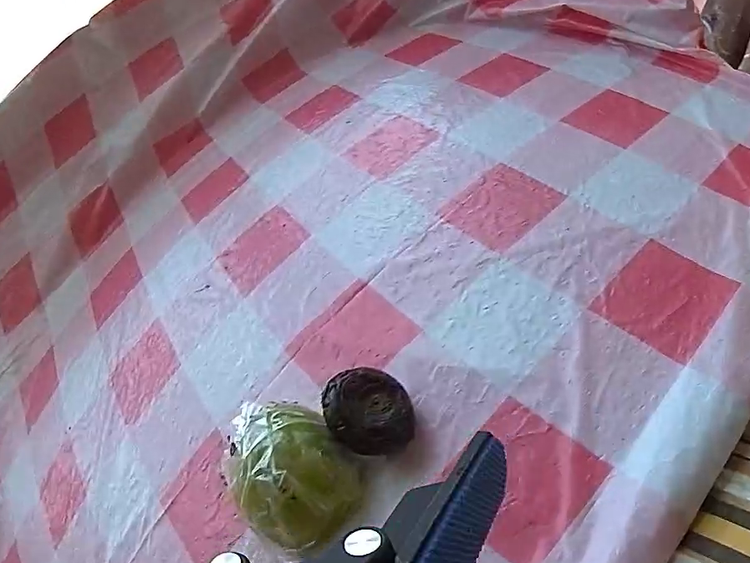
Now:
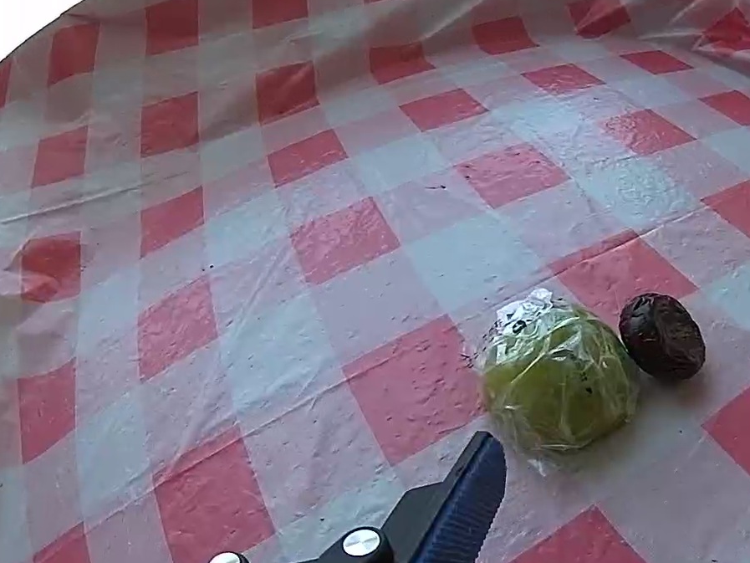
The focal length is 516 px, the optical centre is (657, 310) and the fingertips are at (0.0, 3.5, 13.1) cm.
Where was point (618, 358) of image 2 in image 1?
[319, 454]
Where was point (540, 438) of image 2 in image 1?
[277, 545]
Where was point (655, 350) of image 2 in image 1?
[351, 435]
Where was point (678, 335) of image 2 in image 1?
[376, 408]
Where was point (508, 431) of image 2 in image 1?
[258, 540]
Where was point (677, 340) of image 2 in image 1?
[375, 415]
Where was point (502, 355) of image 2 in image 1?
[230, 477]
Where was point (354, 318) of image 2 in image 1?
[160, 450]
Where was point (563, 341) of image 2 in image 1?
[260, 459]
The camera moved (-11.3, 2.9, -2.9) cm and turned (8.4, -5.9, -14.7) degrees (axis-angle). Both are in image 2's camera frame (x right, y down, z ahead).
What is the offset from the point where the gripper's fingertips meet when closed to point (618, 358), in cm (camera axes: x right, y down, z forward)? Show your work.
Match in image 1: (319, 454)
Lens distortion: too large to triangulate
Depth ≈ 19.6 cm
Right of the camera = (x - centre x) * depth / focal length = (618 - 657) * 19.6 / 516 = -1.5 cm
Down from the camera = (y - centre y) * depth / focal length = (358 - 310) * 19.6 / 516 = 1.8 cm
Offset = (right, down, depth) - fingertips = (-1.5, 1.8, 19.6) - (0.0, 3.5, 13.1) = (-1.5, -1.7, 6.5) cm
Between the fingers? no
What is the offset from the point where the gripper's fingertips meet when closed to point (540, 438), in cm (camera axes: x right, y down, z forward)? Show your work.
Match in image 1: (277, 545)
Lens distortion: too large to triangulate
Depth ≈ 17.8 cm
Right of the camera ≈ -4.2 cm
Down from the camera ≈ 4.6 cm
Offset = (right, down, depth) - fingertips = (-4.2, 4.6, 17.8) - (0.0, 3.5, 13.1) = (-4.2, 1.1, 4.7) cm
Between the fingers? no
